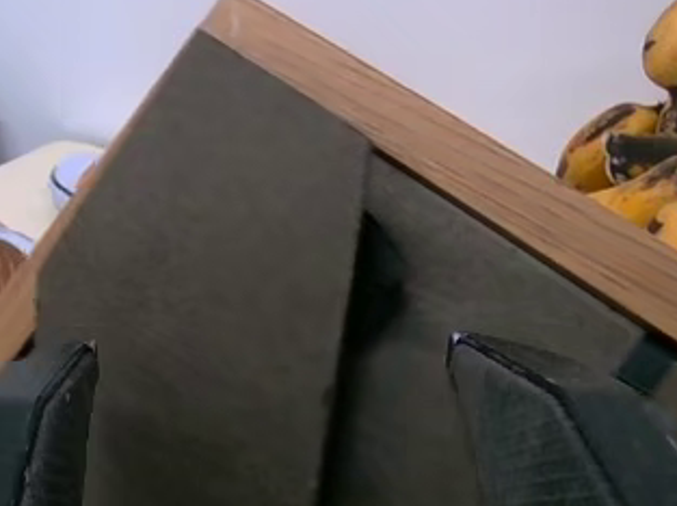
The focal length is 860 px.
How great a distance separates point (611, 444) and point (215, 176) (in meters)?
0.067

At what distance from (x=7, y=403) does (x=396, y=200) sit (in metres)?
0.063

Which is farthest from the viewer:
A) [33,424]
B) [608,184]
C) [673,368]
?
[608,184]

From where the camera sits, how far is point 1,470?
0.216ft

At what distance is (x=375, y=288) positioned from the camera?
11.7 centimetres

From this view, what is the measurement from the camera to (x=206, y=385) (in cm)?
11.3

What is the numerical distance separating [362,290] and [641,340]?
1.36 inches

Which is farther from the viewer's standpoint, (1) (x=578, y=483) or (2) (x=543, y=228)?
(2) (x=543, y=228)

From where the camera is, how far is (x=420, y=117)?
0.402 ft

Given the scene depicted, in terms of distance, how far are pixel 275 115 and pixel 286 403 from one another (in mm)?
42

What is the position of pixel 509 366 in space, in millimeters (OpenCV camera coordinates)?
(17, 12, 93)

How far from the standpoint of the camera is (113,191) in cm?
12.5

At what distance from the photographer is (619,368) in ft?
0.363

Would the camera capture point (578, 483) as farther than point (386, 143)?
No

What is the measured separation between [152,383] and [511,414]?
4.8cm

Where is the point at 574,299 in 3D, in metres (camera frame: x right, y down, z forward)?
(0.029, 0.006, 0.114)

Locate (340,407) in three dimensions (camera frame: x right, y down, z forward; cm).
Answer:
(0.0, 2.0, 11.3)

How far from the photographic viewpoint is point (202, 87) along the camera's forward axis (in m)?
0.128

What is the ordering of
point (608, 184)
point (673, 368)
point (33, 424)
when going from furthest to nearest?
1. point (608, 184)
2. point (673, 368)
3. point (33, 424)

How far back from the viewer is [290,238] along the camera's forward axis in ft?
0.389

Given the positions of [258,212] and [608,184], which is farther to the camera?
[608,184]

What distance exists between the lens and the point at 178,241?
120mm
